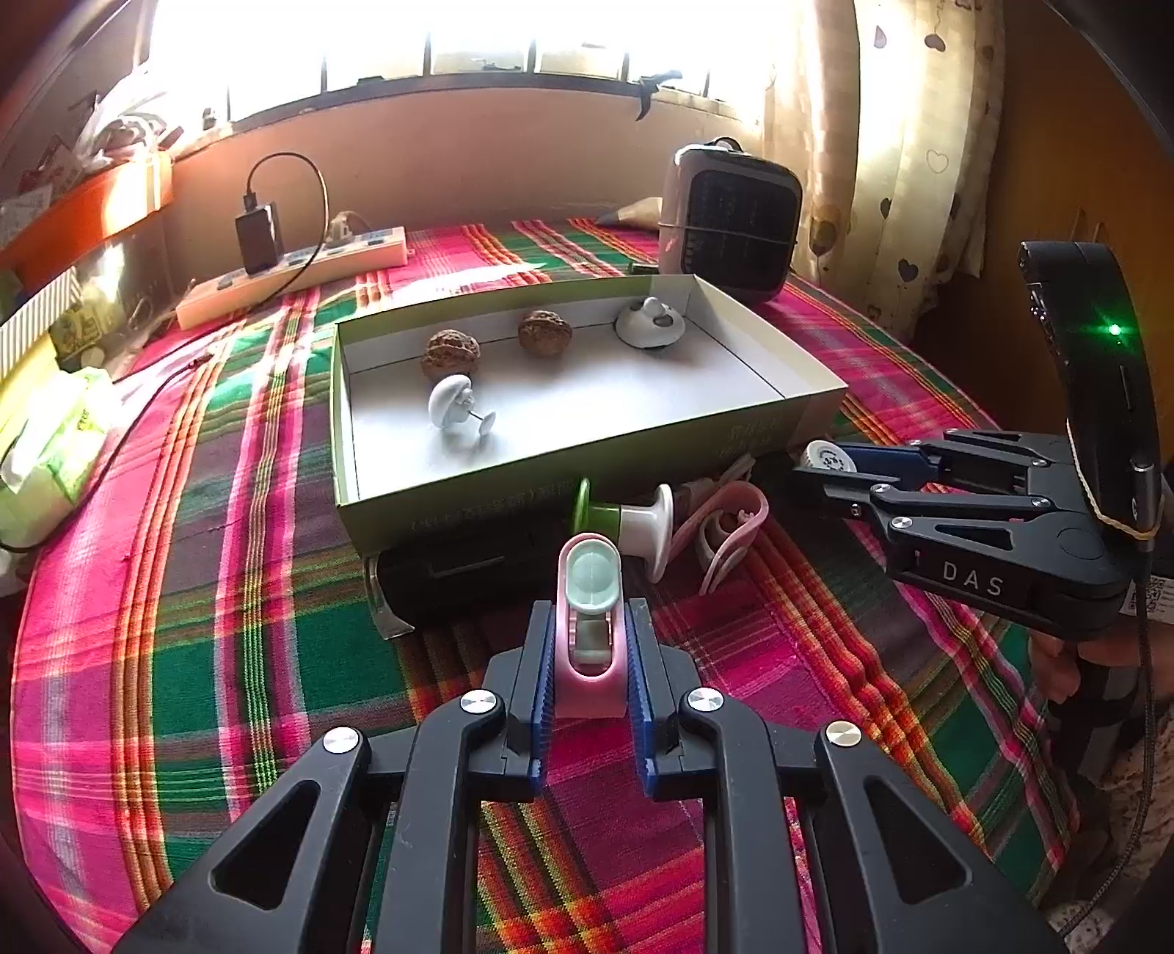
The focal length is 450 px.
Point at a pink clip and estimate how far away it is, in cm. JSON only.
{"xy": [596, 693], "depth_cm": 9.8}
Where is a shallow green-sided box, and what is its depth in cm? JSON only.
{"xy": [609, 412], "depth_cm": 22.3}
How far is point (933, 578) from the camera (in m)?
0.102
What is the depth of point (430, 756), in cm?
6.0
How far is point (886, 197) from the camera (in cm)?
57.5
